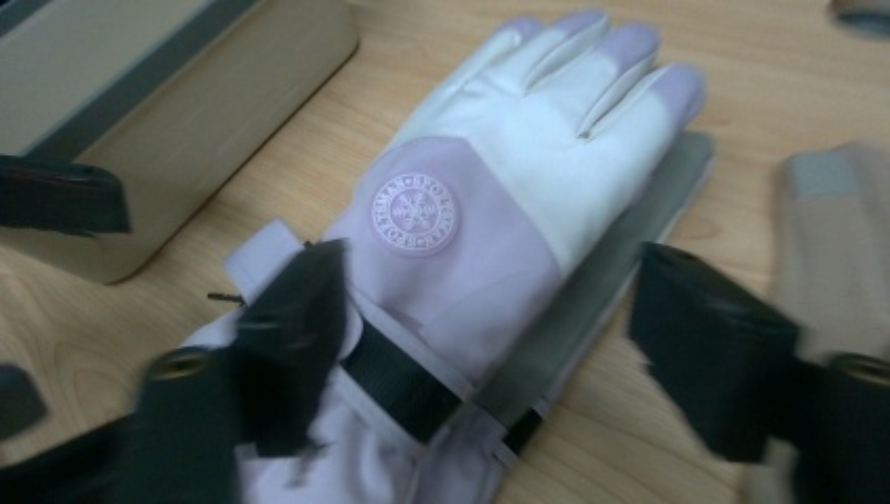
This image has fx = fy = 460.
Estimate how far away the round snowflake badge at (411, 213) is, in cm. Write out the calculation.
Physical size ≈ 2.8 cm
Edges: (372, 213), (456, 213)
Size in the image = 456 - 372 = 84 px
Distance = focal length * physical size / size in the image = 460 * 2.8 / 84 = 15.3 cm
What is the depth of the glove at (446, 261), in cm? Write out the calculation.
Physical size ≈ 7.4 cm
Edges: (355, 193), (528, 323)
Size in the image = sqrt((528 - 355)^2 + (323 - 193)^2) = 216 px
Distance = focal length * physical size / size in the image = 460 * 7.4 / 216 = 15.8 cm
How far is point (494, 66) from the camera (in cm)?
18.3
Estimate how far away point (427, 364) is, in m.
0.126
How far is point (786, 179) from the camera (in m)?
0.195
